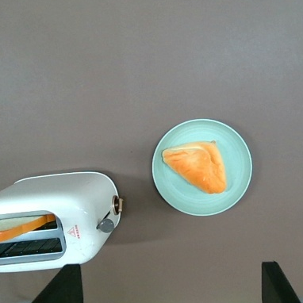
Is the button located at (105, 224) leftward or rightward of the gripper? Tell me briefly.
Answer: That's left.
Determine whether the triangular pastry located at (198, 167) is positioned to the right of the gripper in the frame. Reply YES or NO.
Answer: YES
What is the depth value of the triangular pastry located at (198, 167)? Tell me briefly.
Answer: That's 23.2 inches.
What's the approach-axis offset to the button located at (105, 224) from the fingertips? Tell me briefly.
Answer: Something like 13.4 inches.
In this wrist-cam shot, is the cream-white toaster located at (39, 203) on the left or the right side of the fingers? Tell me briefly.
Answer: From what I can see, left.
